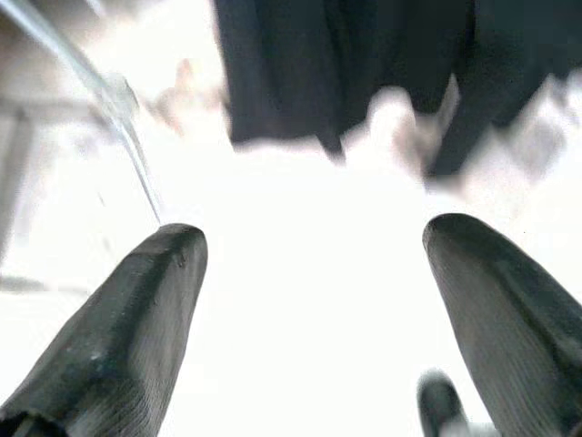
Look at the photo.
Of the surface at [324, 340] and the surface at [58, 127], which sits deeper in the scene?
The surface at [58, 127]

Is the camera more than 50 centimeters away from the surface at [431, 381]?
Yes

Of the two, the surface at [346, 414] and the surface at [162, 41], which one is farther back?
The surface at [162, 41]

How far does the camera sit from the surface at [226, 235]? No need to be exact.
81 centimeters

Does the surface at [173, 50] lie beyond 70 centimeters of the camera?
Yes

